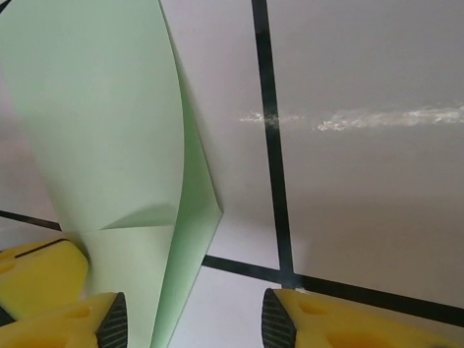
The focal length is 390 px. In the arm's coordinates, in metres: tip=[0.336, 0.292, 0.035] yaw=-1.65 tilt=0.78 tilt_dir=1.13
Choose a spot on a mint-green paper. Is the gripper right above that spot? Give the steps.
Mint-green paper: pixel (83, 45)
Going straight down, the gripper lands at: (248, 276)
Error right in the image ≈ -0.068 m
Error up in the image ≈ 0.067 m
Image right, in the arm's axes = (cos(yaw), sin(yaw)) = (cos(-1.65), sin(-1.65)) = (-0.079, -0.997)
Image up, in the arm's axes = (-sin(yaw), cos(yaw)) = (0.997, -0.079)
Move = error right × image right + error up × image up = -0.068 × (-0.079, -0.997) + 0.067 × (0.997, -0.079) = (0.072, 0.063) m
Target = tip + move = (0.336, 0.292) + (0.072, 0.063) = (0.408, 0.355) m
Distance to move = √(0.072² + 0.063²) = 0.096 m
Lined up (within 0.02 m)? 0.096 ≥ 0.02, so no
